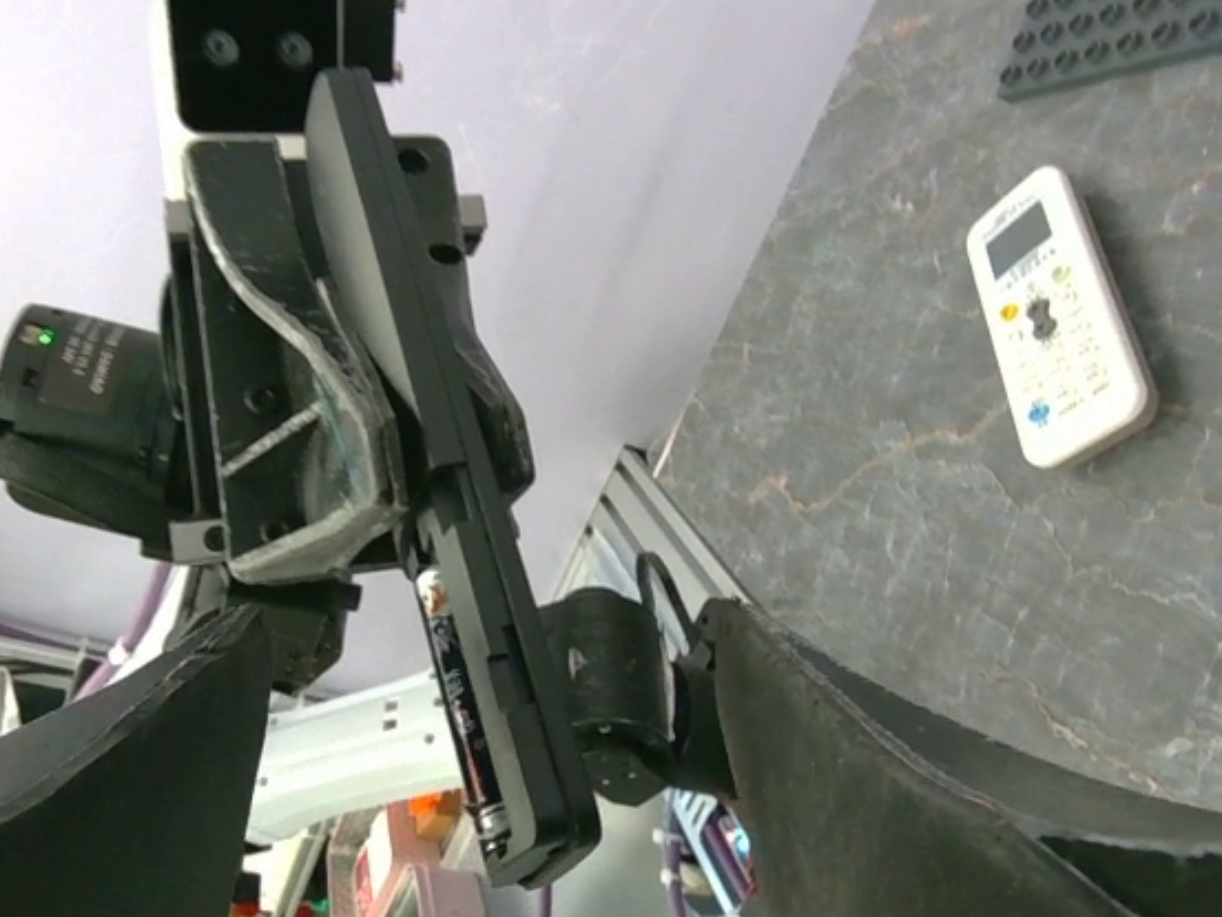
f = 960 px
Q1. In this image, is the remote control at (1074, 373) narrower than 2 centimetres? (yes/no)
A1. No

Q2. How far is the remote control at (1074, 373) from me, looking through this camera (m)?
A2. 0.360

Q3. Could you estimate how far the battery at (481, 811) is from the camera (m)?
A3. 0.138

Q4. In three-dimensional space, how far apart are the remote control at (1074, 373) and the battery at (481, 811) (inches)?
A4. 12.9

